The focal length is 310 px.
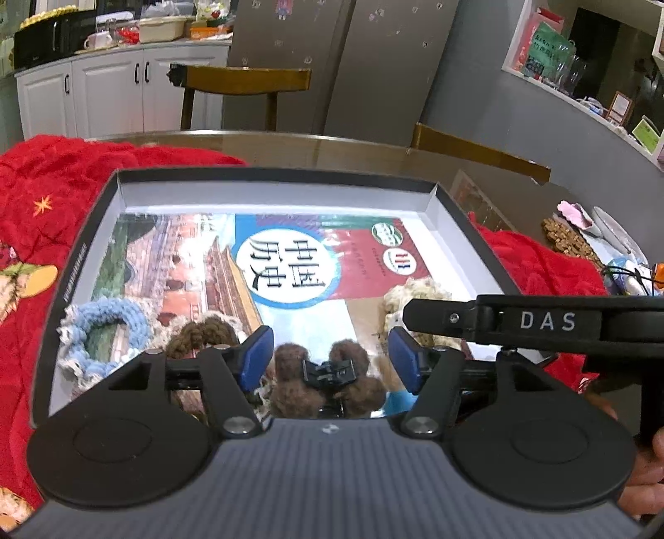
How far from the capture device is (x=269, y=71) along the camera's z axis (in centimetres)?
83.1

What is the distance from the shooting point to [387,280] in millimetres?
246

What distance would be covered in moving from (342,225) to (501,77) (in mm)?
1202

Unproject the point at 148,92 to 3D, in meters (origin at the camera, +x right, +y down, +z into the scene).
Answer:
(-0.971, -0.890, 1.251)

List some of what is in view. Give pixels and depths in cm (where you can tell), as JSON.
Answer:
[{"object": "history textbook", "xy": [291, 265], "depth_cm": 23.4}, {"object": "brown fuzzy hair clip", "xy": [328, 382], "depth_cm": 14.4}, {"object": "brown scrunchie", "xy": [203, 336], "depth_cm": 16.5}, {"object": "shallow black box", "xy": [266, 176], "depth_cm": 26.8}, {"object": "blue crocheted scrunchie", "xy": [104, 328], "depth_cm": 15.6}, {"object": "glass table", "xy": [332, 145]}]

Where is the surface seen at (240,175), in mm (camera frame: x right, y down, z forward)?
(-81, -76, 261)

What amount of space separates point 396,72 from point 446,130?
36.5cm

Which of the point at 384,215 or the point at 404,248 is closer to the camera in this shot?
the point at 404,248

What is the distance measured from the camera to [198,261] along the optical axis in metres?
0.21

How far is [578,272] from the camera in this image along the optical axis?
0.33 meters

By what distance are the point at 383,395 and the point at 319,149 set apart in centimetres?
38.9

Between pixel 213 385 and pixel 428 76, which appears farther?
pixel 428 76

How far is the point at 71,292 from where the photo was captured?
14.4 cm

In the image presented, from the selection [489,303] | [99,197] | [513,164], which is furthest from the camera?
[513,164]

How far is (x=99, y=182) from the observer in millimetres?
257

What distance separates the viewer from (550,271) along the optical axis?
1.009 ft

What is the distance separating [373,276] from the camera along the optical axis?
24.6 centimetres

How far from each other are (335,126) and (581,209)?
1.09 metres
